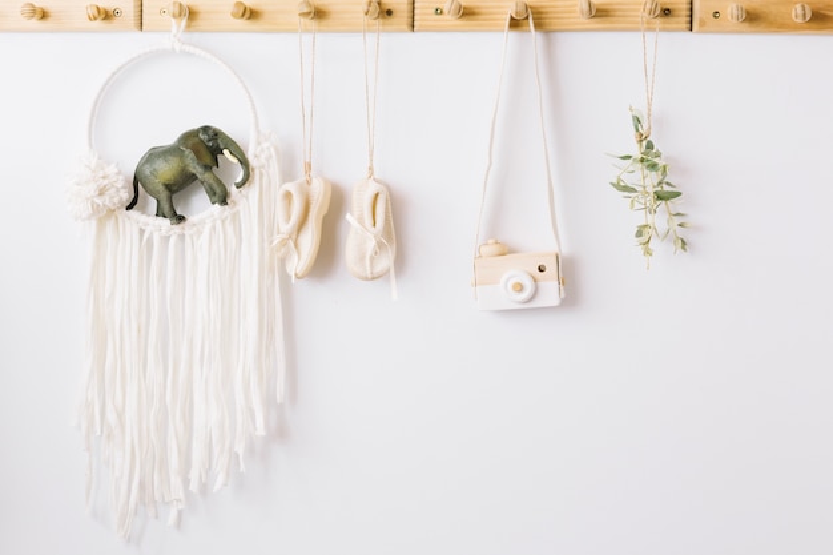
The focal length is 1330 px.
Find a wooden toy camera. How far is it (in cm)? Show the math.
Position in the image: (515, 278)
Edge pixels: (474, 273), (560, 284)
Size in pixels = sqrt((560 - 474)^2 + (284 - 273)^2) = 87 px
Actual size ≈ 9.0 cm
Depth = focal length * actual size / size in pixels = 1330 * 9.0 / 87 = 137.6 cm
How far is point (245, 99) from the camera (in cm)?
142.5
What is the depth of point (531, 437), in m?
1.406
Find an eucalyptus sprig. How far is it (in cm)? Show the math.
Position in the image: (650, 192)
Edge pixels: (631, 108), (650, 266)
Size in pixels = sqrt((650 - 631)^2 + (266 - 108)^2) = 159 px
Actual size ≈ 16.4 cm
Depth = focal length * actual size / size in pixels = 1330 * 16.4 / 159 = 137.2 cm
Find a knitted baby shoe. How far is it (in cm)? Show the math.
Position in the image: (370, 232)
Edge pixels: (370, 177), (370, 278)
Size in pixels = 278 - 177 = 101 px
Actual size ≈ 10.5 cm
Depth = focal length * actual size / size in pixels = 1330 * 10.5 / 101 = 138.3 cm
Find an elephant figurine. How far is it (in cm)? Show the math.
Position in the image: (186, 169)
Edge pixels: (127, 206), (238, 147)
Size in pixels = sqrt((238 - 127)^2 + (206 - 147)^2) = 126 px
Actual size ≈ 13.3 cm
Depth = focal length * actual size / size in pixels = 1330 * 13.3 / 126 = 140.4 cm
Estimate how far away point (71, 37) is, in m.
1.452
